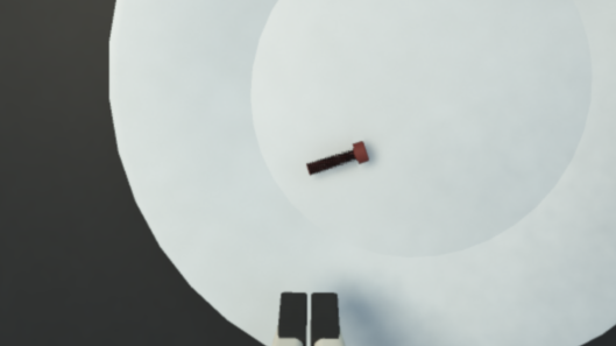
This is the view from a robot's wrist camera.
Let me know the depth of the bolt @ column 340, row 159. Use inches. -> 6.8 inches
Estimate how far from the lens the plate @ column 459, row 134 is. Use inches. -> 6.8 inches
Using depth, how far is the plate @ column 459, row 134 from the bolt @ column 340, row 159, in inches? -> 1.7 inches
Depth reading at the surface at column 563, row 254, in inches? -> 6.8 inches
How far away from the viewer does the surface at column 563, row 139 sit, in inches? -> 6.7 inches
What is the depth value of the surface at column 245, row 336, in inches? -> 7.9 inches
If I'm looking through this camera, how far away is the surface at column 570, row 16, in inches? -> 6.4 inches
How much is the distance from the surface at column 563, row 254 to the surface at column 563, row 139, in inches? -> 1.6 inches
